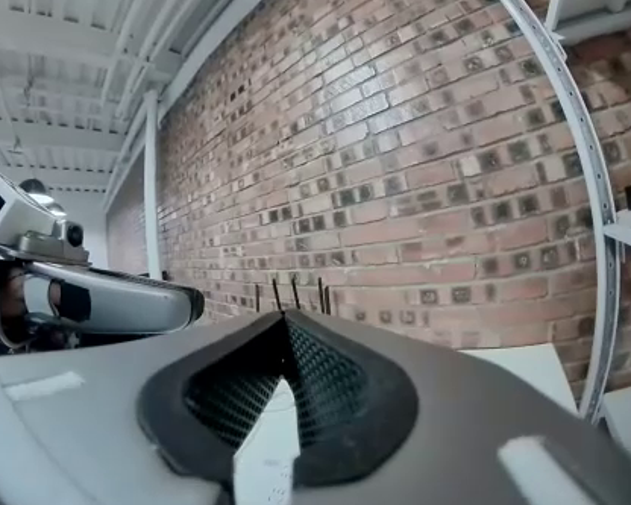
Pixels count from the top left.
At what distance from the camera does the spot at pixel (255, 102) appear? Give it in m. 0.84 meters.
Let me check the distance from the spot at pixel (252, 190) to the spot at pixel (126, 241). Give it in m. 2.96 meters.
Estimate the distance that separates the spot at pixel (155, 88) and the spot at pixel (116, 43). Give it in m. 0.53 meters.
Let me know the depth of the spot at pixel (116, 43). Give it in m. 0.90 meters.
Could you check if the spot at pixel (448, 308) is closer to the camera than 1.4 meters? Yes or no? Yes.
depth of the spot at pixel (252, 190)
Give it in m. 0.92 meters.
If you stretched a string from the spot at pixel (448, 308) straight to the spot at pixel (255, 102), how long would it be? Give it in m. 1.04 meters.
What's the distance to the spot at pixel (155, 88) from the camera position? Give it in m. 1.37 meters.
